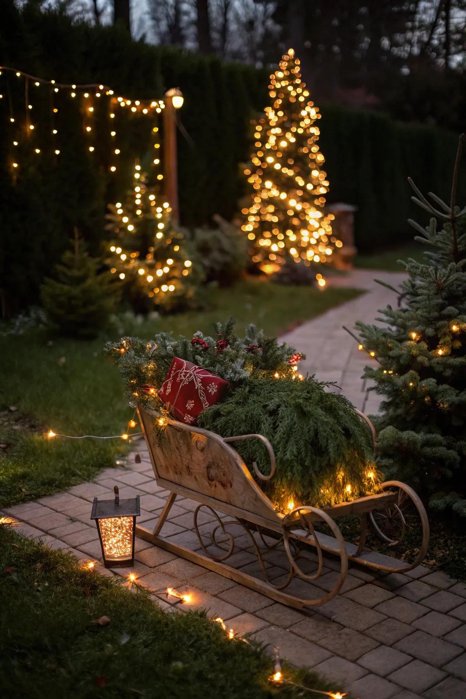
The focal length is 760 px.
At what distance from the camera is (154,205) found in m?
9.58

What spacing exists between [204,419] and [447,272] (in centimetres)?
166

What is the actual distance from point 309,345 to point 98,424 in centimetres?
357

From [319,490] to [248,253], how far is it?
349 inches

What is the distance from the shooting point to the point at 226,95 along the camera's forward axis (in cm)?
1209

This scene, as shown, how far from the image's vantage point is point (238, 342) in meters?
4.25

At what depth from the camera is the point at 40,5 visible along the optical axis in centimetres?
870

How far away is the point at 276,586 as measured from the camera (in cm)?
373

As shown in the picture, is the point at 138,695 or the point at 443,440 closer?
the point at 138,695

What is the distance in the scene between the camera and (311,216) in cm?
1241

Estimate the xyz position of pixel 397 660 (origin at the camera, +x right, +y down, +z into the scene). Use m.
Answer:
(0.68, 1.28, 3.14)

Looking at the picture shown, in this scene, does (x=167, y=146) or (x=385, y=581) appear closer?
(x=385, y=581)

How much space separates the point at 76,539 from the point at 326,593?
57.7 inches

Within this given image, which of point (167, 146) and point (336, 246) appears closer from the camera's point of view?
point (167, 146)

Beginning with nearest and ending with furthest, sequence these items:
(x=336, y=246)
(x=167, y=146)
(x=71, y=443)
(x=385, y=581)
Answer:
1. (x=385, y=581)
2. (x=71, y=443)
3. (x=167, y=146)
4. (x=336, y=246)

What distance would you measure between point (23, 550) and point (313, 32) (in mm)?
24663

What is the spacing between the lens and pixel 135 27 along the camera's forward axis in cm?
2675

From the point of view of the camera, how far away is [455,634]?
3.34 metres

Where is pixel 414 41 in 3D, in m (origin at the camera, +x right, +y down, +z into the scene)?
(6.38, -10.85, 26.81)

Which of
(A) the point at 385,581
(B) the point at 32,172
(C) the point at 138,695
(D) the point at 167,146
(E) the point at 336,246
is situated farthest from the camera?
(E) the point at 336,246

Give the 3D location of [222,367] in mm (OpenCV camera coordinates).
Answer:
(-54, 92, 4020)

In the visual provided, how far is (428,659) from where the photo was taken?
3.15 meters

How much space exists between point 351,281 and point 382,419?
9.05 m
